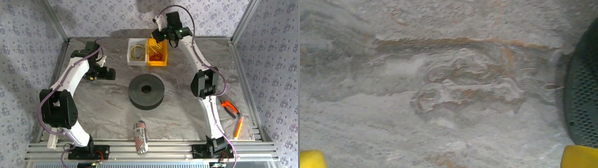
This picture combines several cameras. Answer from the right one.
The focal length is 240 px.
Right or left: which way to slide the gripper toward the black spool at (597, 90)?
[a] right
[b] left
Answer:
a
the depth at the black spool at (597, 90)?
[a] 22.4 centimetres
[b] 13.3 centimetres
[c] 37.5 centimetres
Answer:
a
